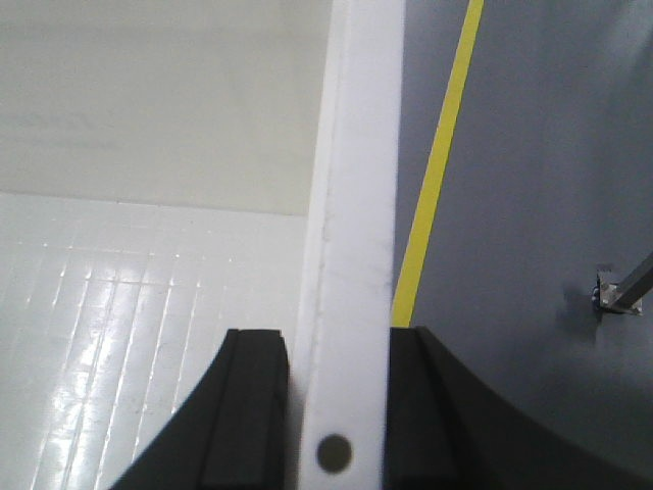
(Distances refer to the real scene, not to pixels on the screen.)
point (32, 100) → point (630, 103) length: 152.2 cm
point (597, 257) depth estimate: 129.8 cm
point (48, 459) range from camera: 29.5 cm
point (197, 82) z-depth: 23.4 cm
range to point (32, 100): 26.4 cm
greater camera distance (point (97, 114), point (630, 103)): point (630, 103)
